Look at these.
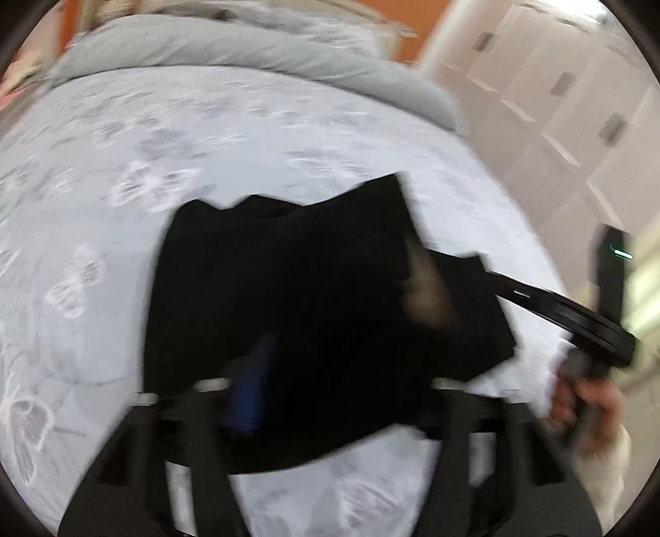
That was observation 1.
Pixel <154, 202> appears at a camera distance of 24 centimetres.
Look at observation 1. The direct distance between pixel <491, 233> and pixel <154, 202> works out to 63 centimetres.
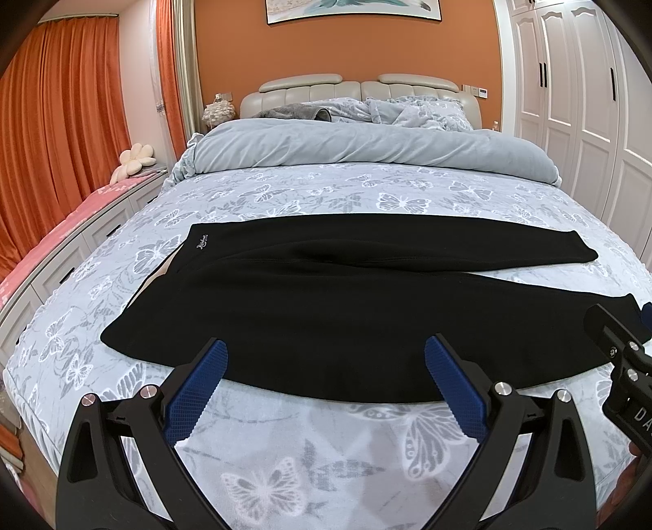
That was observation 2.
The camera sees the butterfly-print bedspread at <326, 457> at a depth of 16 centimetres.
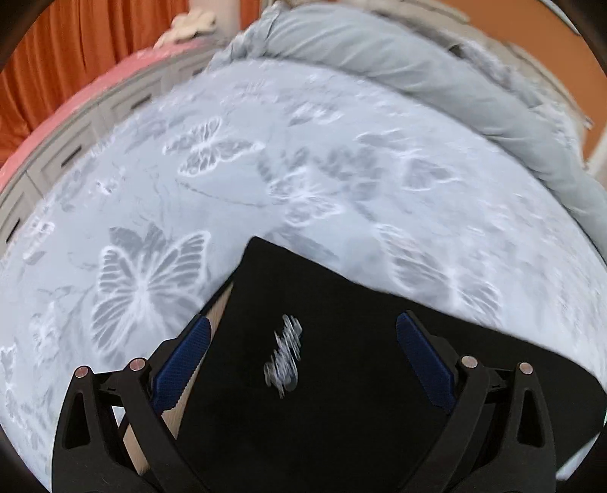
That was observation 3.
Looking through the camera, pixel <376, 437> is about 11 centimetres away.
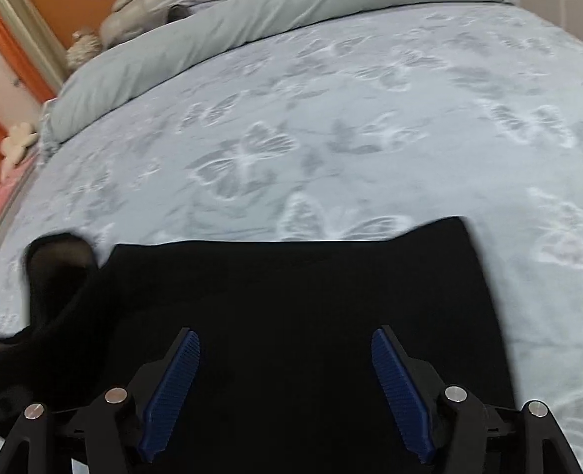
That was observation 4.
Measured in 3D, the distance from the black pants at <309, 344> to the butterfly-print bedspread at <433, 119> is 26 centimetres.
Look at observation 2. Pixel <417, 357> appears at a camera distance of 23 centimetres.
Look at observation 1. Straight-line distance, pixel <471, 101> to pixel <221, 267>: 211 centimetres.
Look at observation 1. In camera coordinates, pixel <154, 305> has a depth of 18 centimetres.
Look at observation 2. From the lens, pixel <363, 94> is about 150 centimetres away.
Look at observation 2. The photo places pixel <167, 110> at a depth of 142 centimetres.
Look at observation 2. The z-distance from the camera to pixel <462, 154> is 78 centimetres.
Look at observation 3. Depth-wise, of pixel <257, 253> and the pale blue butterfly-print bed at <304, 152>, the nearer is pixel <257, 253>.
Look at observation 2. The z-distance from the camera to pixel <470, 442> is 15 centimetres.
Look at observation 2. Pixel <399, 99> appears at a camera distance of 140 centimetres.
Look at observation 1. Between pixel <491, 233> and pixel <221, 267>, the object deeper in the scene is pixel <491, 233>.
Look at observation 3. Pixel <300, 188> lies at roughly 23 centimetres from the camera.
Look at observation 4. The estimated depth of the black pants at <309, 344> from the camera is 20 centimetres.
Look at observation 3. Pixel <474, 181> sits 28 centimetres from the camera.
